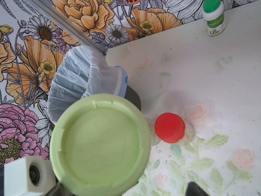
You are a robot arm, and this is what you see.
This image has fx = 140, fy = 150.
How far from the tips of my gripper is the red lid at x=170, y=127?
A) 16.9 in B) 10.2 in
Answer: B
